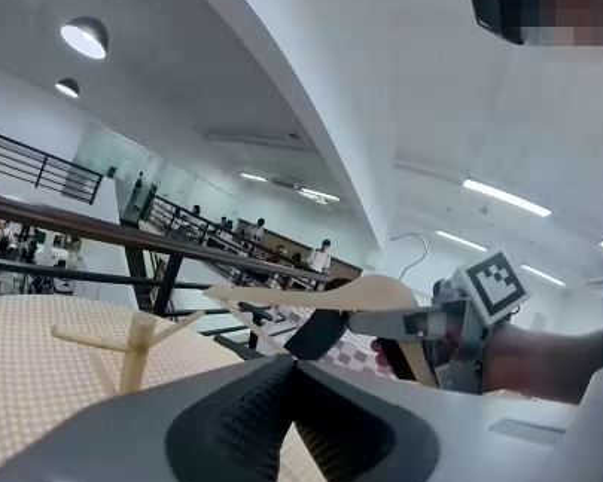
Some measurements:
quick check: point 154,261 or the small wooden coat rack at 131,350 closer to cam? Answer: the small wooden coat rack at 131,350
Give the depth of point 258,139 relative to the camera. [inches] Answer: ~219.9 inches
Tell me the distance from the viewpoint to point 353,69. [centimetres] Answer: ~187.8 centimetres
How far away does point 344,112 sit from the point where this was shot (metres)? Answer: ~1.954 metres
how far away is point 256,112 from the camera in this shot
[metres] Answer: ~4.552 metres
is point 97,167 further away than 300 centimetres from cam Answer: yep
